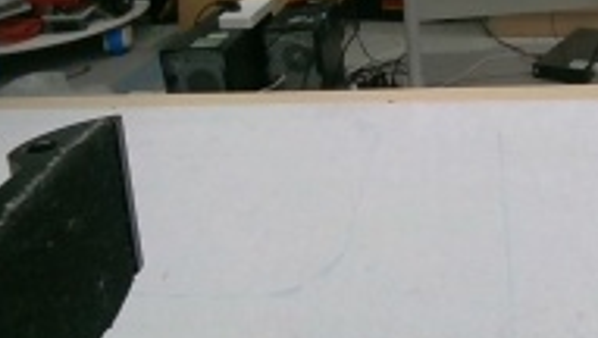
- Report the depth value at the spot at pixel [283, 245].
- The spot at pixel [283, 245] sits about 32.1 cm away.
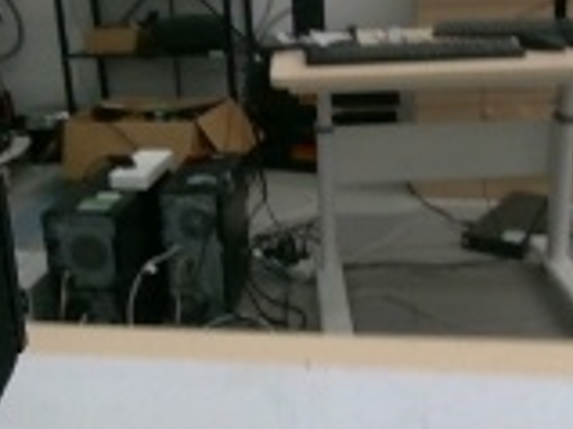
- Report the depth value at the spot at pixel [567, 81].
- The spot at pixel [567, 81] sits about 141.9 cm away.
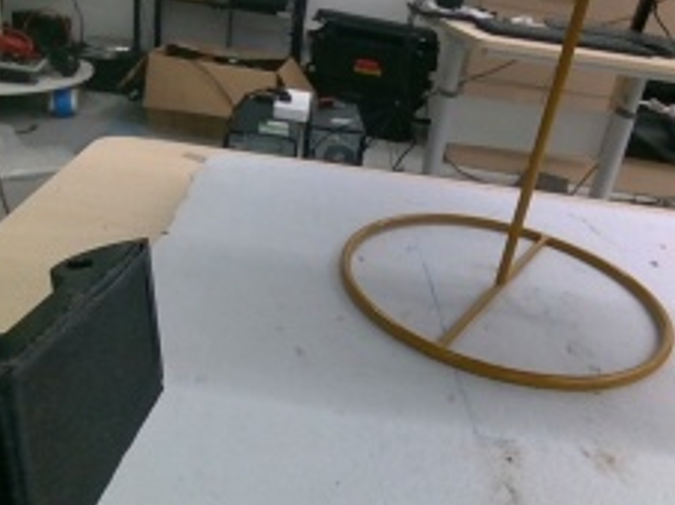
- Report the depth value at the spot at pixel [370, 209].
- The spot at pixel [370, 209] sits about 40.1 cm away.
